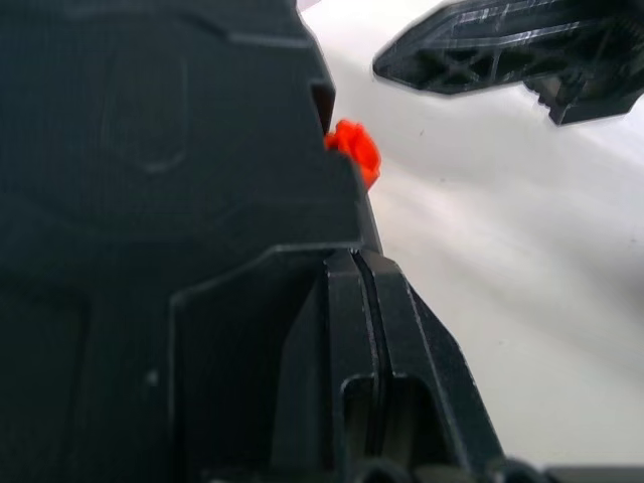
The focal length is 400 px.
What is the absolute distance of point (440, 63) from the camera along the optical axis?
0.446 ft

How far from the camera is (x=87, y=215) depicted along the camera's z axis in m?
0.09

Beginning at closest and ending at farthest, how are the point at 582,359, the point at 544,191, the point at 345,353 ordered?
the point at 345,353 → the point at 582,359 → the point at 544,191

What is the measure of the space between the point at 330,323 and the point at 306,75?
100mm

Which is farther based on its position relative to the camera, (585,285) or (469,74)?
(585,285)

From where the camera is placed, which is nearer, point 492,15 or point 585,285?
point 492,15

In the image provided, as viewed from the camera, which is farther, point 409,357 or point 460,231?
point 460,231

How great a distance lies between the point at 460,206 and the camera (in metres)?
0.21

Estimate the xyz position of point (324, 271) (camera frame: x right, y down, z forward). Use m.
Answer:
(0.001, 0.006, 0.078)

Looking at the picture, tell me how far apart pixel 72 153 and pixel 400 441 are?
0.335 feet

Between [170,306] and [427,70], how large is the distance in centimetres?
11.4

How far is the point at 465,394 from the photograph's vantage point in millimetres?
59

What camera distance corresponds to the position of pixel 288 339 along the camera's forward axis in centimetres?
6.5

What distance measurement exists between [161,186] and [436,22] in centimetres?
10.2

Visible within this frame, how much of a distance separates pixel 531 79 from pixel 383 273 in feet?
0.37

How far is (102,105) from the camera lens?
11.2 cm

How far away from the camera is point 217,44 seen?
133mm

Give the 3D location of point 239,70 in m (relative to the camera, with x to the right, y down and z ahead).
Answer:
(-0.026, -0.055, 0.128)

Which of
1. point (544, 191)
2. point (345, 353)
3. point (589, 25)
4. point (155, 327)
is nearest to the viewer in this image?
point (345, 353)

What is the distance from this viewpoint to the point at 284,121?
0.12 meters

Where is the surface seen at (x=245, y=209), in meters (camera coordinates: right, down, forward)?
(-0.019, -0.008, 0.101)

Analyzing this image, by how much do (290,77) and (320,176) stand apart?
0.141 feet

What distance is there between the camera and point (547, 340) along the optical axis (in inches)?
6.96
